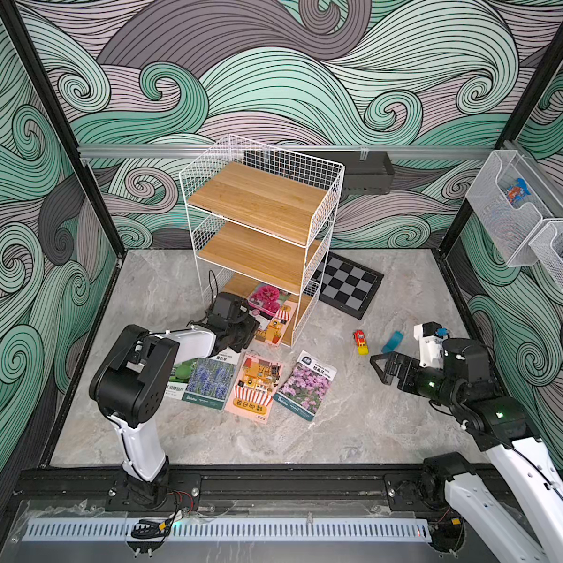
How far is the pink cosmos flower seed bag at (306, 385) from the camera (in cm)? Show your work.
Real span ≈ 11.8 cm
Opposite edges: (286, 374), (327, 396)
Span in pixels = √((327 − 286)² + (396 − 374)²) = 47 px
Focal length ≈ 340 px
Distance = focal length × real span / span in pixels = 340 × 11.8 / 47 = 85.4 cm
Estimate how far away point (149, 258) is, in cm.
121.9
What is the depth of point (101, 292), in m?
1.162
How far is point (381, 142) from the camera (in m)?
0.974
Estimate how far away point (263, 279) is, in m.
0.836
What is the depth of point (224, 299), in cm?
78.4
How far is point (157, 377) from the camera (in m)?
0.497
